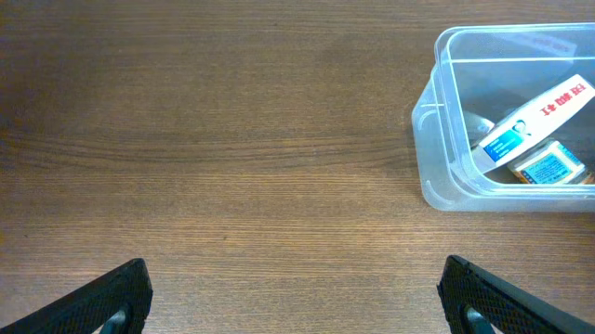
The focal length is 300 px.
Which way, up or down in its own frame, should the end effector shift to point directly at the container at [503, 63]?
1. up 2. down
1
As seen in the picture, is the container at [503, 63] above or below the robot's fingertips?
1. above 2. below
1
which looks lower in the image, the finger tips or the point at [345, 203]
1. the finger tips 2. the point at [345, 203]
1
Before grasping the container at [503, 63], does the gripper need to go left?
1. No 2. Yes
1
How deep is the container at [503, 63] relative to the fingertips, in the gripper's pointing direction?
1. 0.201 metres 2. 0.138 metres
1
